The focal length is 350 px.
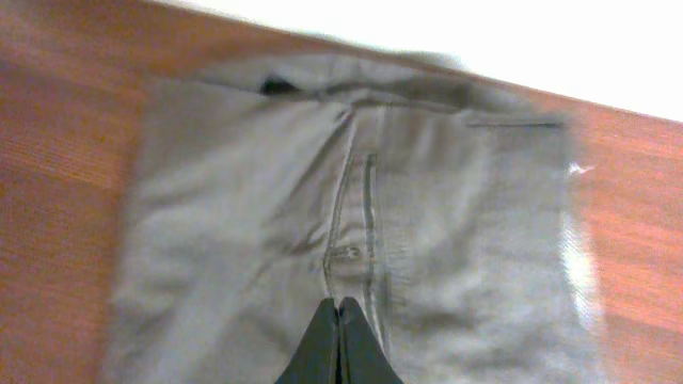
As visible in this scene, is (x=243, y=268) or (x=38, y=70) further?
(x=38, y=70)

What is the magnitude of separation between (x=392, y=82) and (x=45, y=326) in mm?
283

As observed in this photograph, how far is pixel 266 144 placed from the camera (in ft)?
0.796

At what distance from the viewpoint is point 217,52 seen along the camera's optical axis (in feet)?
0.829

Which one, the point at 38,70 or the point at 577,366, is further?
the point at 38,70

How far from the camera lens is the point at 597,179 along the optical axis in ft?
0.794

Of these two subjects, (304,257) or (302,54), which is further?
(302,54)

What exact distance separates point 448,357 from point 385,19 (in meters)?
0.222

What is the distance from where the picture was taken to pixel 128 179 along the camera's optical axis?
0.776 feet

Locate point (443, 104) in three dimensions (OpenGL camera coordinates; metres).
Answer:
(0.073, 0.064, -0.250)

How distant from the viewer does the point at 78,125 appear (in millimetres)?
242

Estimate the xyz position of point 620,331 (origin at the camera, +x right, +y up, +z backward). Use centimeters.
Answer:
(18.3, -9.1, -22.5)

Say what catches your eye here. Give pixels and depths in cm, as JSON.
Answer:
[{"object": "clothes", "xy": [247, 214], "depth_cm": 23.4}]

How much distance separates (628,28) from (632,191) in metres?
0.115

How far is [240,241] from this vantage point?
23.1cm

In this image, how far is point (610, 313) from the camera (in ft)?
0.745

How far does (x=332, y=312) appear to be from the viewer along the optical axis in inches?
3.27

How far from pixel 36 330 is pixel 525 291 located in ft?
1.043
